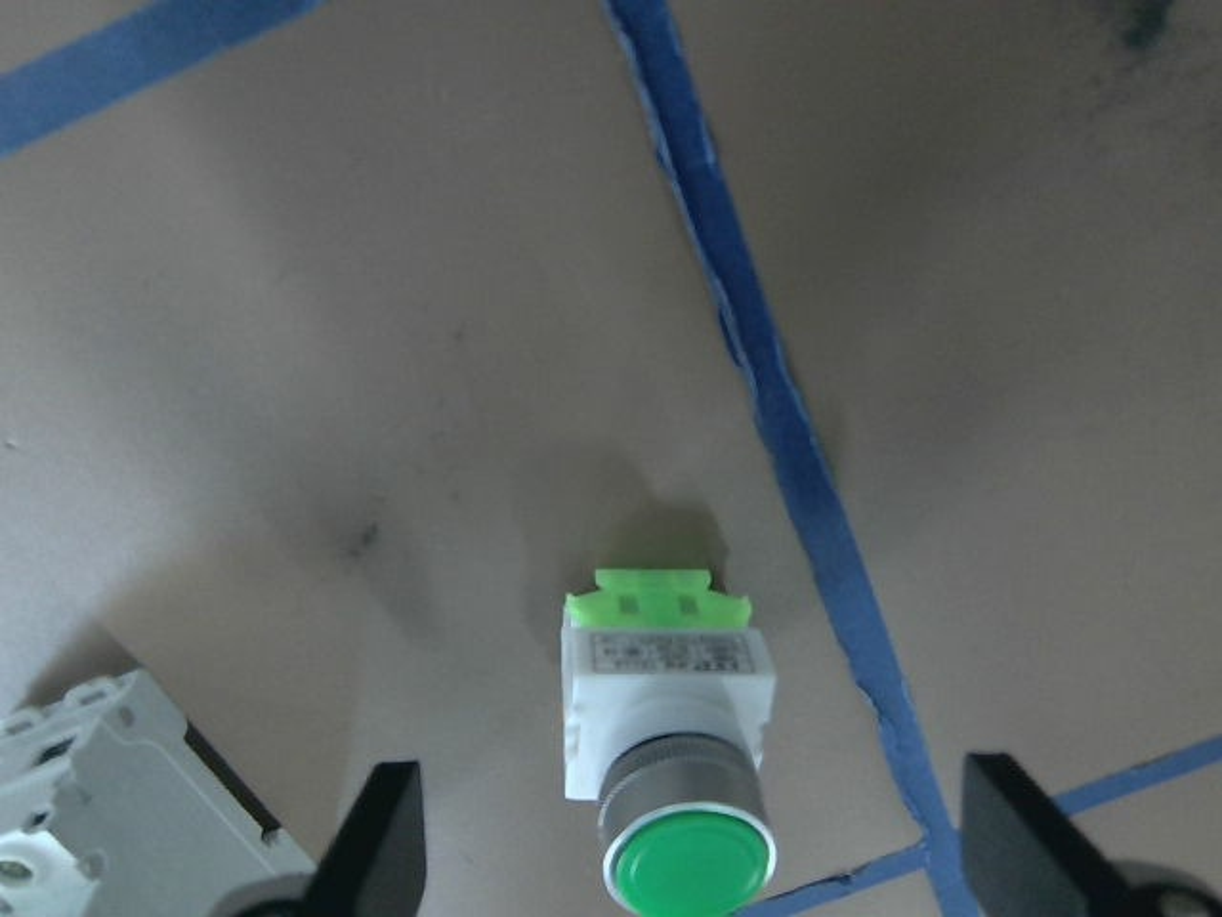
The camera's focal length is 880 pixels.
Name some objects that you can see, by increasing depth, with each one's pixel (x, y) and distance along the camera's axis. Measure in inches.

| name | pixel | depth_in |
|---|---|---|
| green push button switch | [682, 864] | 5.3 |
| white plastic electrical component | [623, 688] | 6.0 |
| white plastic electrical component | [113, 805] | 6.4 |

